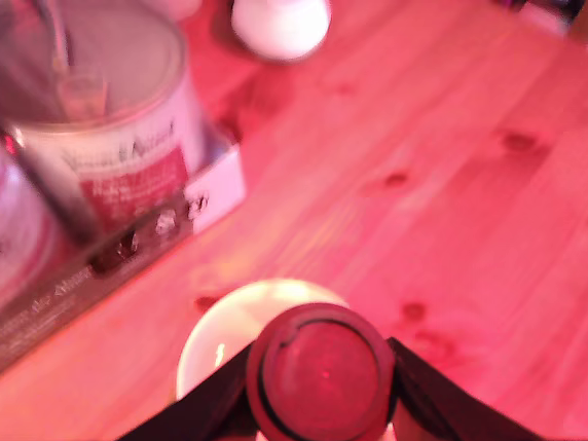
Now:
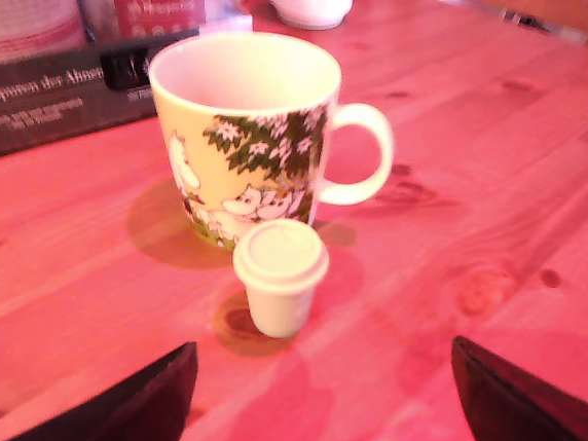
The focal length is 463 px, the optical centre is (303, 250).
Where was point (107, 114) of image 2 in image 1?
[102, 294]
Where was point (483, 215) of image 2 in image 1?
[501, 372]
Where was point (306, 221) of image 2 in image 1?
hidden
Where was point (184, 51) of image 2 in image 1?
[200, 332]
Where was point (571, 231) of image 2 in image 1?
[582, 381]
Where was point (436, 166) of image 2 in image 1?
[449, 299]
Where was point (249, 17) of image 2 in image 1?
[234, 147]
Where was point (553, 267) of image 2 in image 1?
[567, 438]
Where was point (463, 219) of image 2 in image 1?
[482, 382]
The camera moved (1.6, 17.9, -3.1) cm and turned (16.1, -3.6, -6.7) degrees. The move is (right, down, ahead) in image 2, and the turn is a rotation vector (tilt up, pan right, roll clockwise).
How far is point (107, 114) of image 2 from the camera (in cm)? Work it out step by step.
In image 1: (102, 294)
Lens distortion: small
Corrected for the turn = (102, 294) rotated by (-16.1, 3.6, 6.7) degrees = (113, 405)
Disparity in y = 405 - 114 = 291 px
Pixels from centre = 405 - 250 = 155 px
Depth = (focal length * move down - pixels from centre * move ahead) / disparity = (463 * 17.9 - 155 * (-3.1)) / 291 = (8287.7 - (-480.5)) / 291 = 8768.2 / 291 = 30.1 cm
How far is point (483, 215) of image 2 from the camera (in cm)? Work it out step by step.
In image 1: (501, 372)
Lens distortion: small
Corrected for the turn = (501, 372) rotated by (-16.1, 3.6, 6.7) degrees = (540, 563)
Disparity in y = 563 - 215 = 348 px
Pixels from centre = 563 - 250 = 313 px
Depth = (focal length * move down - pixels from centre * move ahead) / disparity = (463 * 17.9 - 313 * (-3.1)) / 348 = (8287.7 - (-970.3)) / 348 = 9258 / 348 = 26.6 cm
